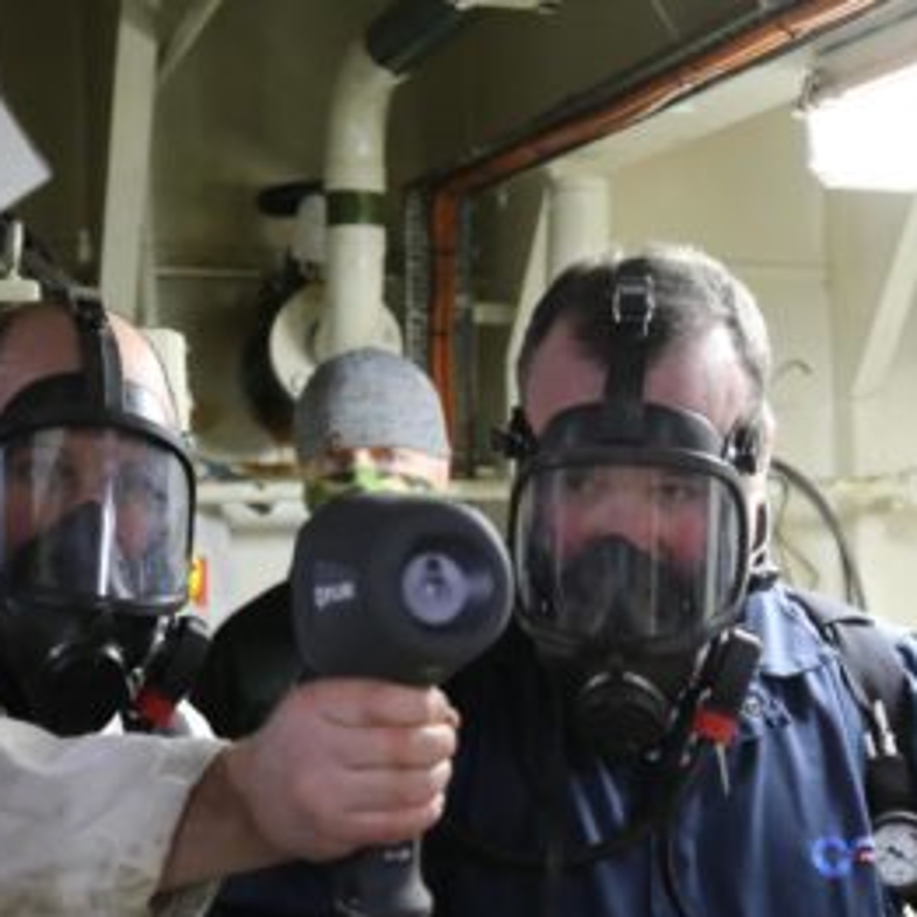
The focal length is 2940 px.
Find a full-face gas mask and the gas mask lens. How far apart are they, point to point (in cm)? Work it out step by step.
Full-face gas mask: at (631, 544), depth ≈ 200.1 cm
Gas mask lens: at (628, 554), depth ≈ 200.5 cm
Difference across the image ≈ 0.7 cm
Depth difference = 200.5 - 200.1 = 0.4 cm
Distance = √(difference across the image² + depth difference²) = √(0.7² + 0.4²) = 0.8 cm
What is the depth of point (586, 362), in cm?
207.7
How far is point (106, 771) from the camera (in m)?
1.617
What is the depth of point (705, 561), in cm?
200.5
